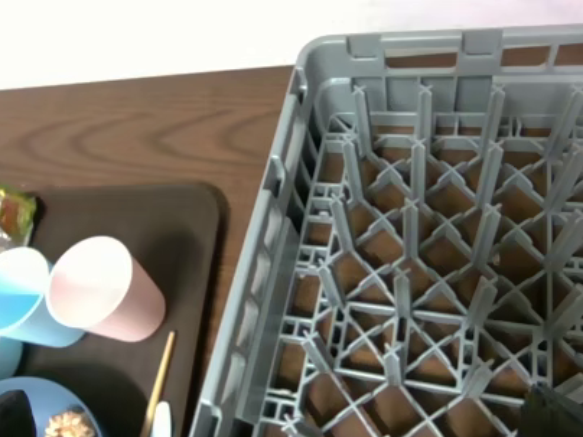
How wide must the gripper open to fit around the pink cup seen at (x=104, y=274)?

Somewhere near 95 millimeters.

